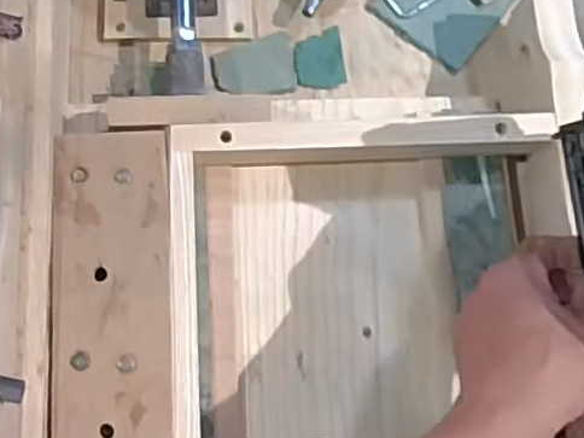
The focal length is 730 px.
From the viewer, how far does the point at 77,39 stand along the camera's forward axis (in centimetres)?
56.7

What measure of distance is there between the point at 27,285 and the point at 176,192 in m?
0.118

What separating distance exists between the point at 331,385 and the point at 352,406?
0.78 inches

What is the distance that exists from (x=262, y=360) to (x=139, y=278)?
0.376ft

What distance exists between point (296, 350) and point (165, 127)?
186 millimetres

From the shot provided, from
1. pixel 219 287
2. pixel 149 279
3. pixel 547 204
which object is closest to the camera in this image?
pixel 149 279

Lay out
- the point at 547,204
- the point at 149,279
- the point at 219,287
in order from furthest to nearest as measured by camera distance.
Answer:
the point at 547,204, the point at 219,287, the point at 149,279

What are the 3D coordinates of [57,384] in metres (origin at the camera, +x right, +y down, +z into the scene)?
(-0.150, 0.106, 0.455)

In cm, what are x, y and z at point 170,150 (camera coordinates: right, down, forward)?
(-8.4, -4.8, 49.6)

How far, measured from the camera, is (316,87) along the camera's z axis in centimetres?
59.7

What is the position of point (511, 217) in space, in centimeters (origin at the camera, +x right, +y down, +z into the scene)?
(15.7, -0.3, 57.8)

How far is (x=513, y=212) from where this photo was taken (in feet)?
1.918

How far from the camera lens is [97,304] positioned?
1.536 ft

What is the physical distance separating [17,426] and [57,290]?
87 millimetres

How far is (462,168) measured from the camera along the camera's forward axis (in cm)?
57.3

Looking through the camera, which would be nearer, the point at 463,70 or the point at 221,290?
the point at 221,290

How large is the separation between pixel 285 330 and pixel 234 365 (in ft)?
0.150

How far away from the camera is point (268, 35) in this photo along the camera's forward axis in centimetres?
59.5

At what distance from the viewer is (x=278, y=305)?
0.545 m

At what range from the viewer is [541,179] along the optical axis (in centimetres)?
59.1

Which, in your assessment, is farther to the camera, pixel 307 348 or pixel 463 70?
pixel 463 70

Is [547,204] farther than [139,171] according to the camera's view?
Yes

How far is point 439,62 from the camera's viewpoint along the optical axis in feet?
2.025
